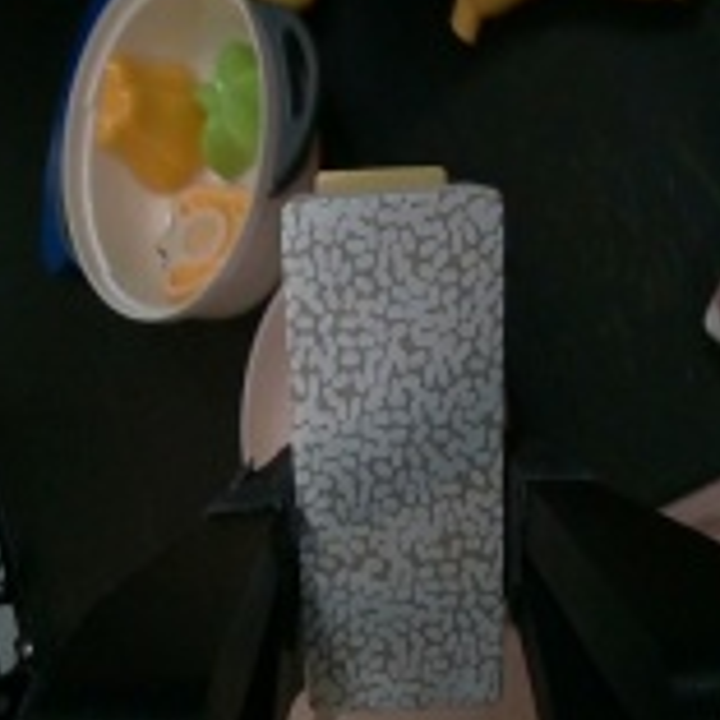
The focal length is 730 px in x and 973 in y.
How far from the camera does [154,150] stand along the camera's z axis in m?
0.34

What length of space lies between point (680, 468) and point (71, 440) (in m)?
0.32

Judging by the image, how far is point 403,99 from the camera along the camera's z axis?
324mm

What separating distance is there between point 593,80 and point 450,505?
20.6cm

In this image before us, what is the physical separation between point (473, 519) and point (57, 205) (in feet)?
1.16

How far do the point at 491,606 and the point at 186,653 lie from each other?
59mm

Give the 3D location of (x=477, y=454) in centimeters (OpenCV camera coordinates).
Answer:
(1.9, 1.1, 11.7)

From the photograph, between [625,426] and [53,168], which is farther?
[53,168]

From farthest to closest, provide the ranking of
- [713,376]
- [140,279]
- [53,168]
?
1. [53,168]
2. [140,279]
3. [713,376]

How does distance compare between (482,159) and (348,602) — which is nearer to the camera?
(348,602)

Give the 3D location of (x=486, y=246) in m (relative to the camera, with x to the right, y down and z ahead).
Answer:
(0.019, -0.013, 0.111)

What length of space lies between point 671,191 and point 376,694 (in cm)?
20.2

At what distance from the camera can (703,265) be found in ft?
0.85

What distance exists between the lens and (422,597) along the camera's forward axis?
0.12 m

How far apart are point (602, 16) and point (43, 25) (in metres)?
0.34

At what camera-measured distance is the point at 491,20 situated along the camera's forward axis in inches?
11.99

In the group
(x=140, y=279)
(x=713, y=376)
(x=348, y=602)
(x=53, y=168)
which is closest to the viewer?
(x=348, y=602)

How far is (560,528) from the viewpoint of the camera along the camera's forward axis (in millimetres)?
101

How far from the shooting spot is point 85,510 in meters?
0.41

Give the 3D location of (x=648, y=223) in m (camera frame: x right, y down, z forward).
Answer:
(0.107, -0.038, 0.269)

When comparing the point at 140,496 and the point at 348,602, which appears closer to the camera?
the point at 348,602

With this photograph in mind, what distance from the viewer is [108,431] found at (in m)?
0.40

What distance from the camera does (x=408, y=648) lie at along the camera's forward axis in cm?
12.1
